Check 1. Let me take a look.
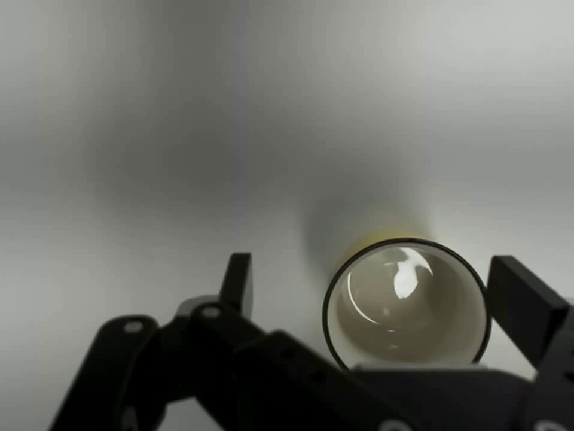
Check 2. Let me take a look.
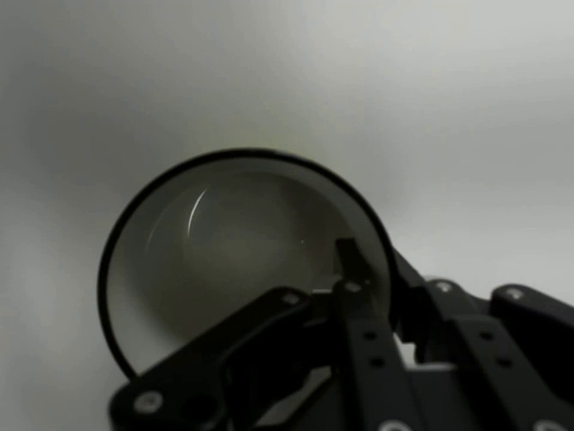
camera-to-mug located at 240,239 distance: 204 mm
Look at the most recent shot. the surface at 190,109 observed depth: 199 mm
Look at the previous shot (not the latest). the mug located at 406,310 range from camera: 319 mm
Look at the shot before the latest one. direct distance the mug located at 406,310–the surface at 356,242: 62 mm
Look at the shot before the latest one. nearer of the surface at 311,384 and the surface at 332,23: The surface at 311,384
